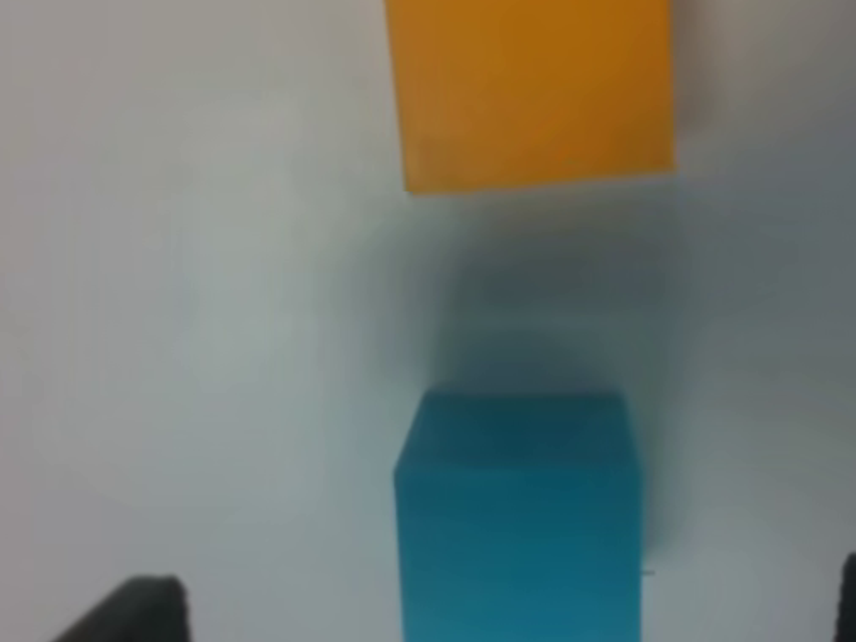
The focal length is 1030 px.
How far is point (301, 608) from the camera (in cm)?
22.2
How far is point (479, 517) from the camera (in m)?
0.171
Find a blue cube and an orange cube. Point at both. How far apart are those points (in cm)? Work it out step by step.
Blue cube: at (518, 534), depth ≈ 17.1 cm
Orange cube: at (525, 60), depth ≈ 15.1 cm
Difference in the image plane ≈ 7.3 cm
Depth difference = 17.1 − 15.1 = 2.0 cm
Straight-line distance = √(difference in the image plane² + depth difference²) = √(7.3² + 2.0²) = 7.6 cm
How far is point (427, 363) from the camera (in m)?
0.206
